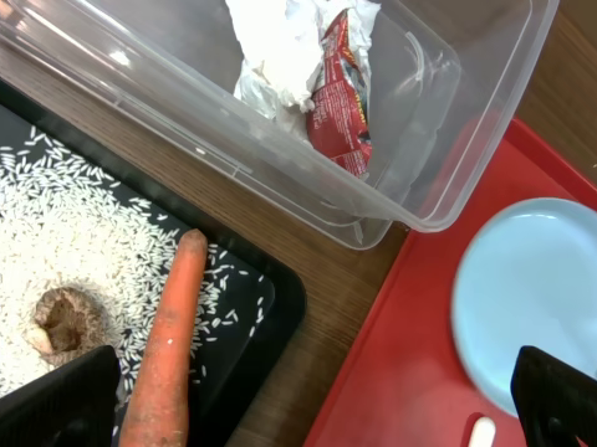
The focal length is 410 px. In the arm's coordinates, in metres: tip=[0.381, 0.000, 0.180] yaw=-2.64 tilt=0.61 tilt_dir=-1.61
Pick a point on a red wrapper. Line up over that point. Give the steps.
Red wrapper: pixel (337, 126)
Where the gripper would land: (223, 289)
Error right in the picture ≈ 0.061 m
Error up in the picture ≈ 0.103 m
Picture right, in the arm's axes = (cos(yaw), sin(yaw)) = (cos(-2.64), sin(-2.64)) = (-0.877, -0.481)
Picture up, in the arm's axes = (-sin(yaw), cos(yaw)) = (0.481, -0.877)
Move = error right × picture right + error up × picture up = 0.061 × (-0.877, -0.481) + 0.103 × (0.481, -0.877) = (-0.004, -0.120) m
Goal = tip + move = (0.381, 0.000) + (-0.004, -0.120) = (0.377, -0.120) m
Length of the move = √((-0.004)² + (-0.120)²) = 0.120 m
Lined up already (within 0.02 m)? 0.120 ≥ 0.02, so no
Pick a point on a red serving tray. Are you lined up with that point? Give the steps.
Red serving tray: pixel (403, 401)
Where the gripper would land: (223, 289)
Error right in the picture ≈ 0.142 m
Error up in the picture ≈ -0.093 m
Picture right, in the arm's axes = (cos(yaw), sin(yaw)) = (cos(-2.64), sin(-2.64)) = (-0.877, -0.481)
Picture up, in the arm's axes = (-sin(yaw), cos(yaw)) = (0.481, -0.877)
Move = error right × picture right + error up × picture up = 0.142 × (-0.877, -0.481) + (-0.093) × (0.481, -0.877) = (-0.169, 0.013) m
Goal = tip + move = (0.381, 0.000) + (-0.169, 0.013) = (0.212, 0.013) m
Length of the move = √((-0.169)² + 0.013²) = 0.169 m
Lined up (within 0.02 m)? 0.169 ≥ 0.02, so no
